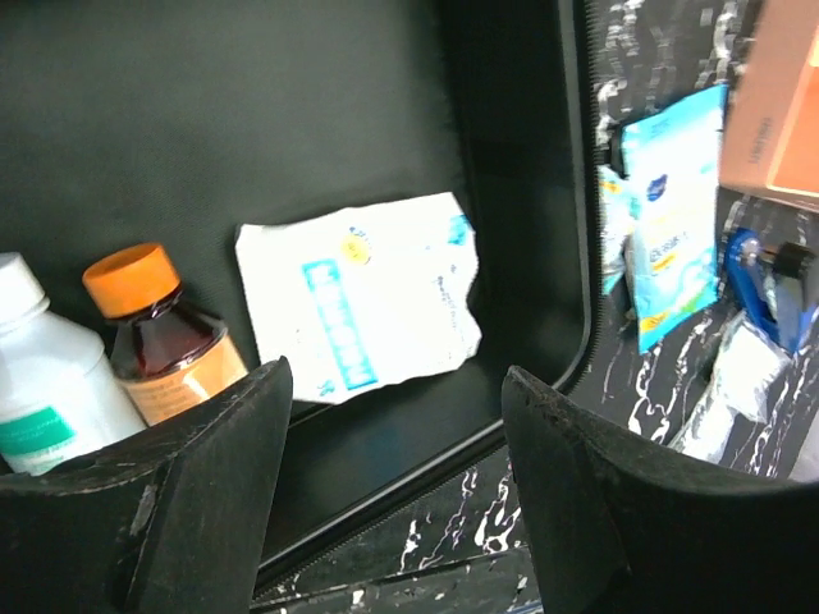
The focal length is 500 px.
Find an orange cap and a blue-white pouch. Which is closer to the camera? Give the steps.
Orange cap: at (137, 275), depth ~ 17.4 cm
Blue-white pouch: at (672, 146), depth ~ 32.9 cm
Comparison: 17.4 < 32.9
Answer: orange cap
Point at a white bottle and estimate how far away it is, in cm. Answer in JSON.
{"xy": [67, 408], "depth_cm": 16.9}
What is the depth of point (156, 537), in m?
0.069
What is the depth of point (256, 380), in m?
0.126
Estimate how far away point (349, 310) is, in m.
0.236
